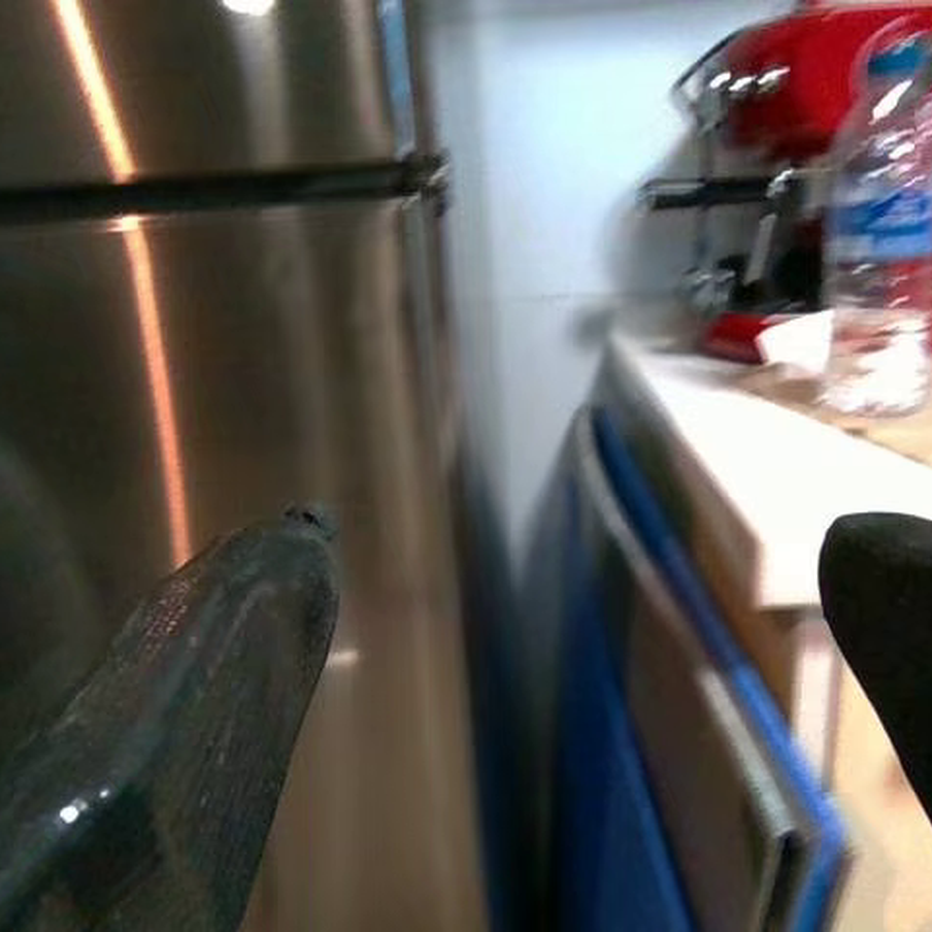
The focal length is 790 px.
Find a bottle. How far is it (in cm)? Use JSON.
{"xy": [888, 199], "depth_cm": 45.4}
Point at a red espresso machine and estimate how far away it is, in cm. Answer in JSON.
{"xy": [771, 92], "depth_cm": 62.6}
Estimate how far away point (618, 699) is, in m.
0.513
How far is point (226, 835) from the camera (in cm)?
6.8
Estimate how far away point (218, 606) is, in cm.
7.0
